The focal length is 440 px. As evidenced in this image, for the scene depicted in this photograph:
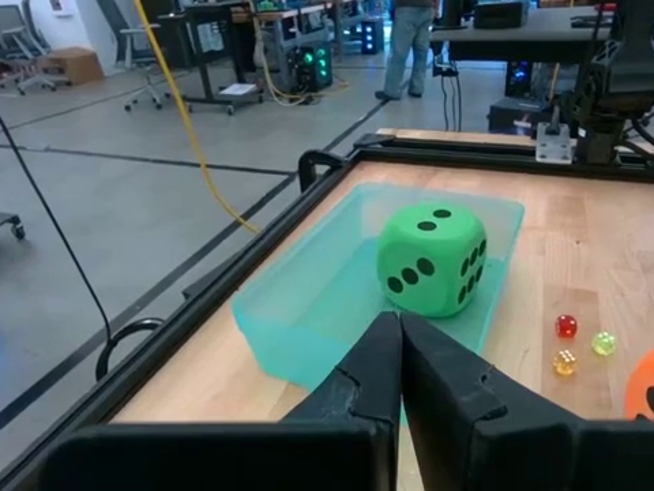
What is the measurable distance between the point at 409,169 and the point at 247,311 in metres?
0.43

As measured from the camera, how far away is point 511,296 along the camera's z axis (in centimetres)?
41.1

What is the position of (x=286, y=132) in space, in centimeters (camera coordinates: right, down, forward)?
(-31.5, -90.0, 357.8)

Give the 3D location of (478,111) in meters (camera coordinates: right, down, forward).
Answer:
(1.200, -1.057, 3.407)

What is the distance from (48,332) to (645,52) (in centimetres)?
203.0

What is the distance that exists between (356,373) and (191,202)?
8.833 feet

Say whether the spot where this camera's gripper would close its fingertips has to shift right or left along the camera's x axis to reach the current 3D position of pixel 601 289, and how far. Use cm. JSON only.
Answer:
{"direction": "right", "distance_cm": 24.7}

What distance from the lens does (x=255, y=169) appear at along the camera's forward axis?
9.691 feet

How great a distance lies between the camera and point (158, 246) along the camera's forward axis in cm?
222.8

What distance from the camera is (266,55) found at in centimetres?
436.4

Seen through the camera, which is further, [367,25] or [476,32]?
[367,25]

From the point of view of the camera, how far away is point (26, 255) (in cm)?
232.5

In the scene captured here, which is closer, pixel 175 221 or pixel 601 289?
pixel 601 289

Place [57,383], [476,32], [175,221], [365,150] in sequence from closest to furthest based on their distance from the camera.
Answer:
1. [365,150]
2. [476,32]
3. [57,383]
4. [175,221]

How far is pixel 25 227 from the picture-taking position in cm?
260.1

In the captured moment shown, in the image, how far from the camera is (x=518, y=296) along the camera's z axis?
0.41 metres

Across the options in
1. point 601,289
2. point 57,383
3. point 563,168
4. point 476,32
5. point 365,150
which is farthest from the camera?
point 57,383

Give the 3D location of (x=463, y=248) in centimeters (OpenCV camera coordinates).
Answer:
(11.5, 0.3, 36.2)

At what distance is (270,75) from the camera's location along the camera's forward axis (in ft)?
14.89

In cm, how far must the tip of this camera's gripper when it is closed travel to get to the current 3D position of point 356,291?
33.4

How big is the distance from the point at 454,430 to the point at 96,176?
346.9 centimetres

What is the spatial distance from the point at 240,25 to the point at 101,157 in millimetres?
1944

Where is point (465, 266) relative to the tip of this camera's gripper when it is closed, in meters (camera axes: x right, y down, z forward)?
(0.101, -0.002, 0.262)

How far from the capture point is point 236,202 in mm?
2575

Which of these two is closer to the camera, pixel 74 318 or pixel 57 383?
pixel 57 383

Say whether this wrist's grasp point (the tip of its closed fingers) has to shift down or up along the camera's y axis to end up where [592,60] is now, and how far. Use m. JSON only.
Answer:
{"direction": "up", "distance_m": 0.272}

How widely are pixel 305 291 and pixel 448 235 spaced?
0.14 m
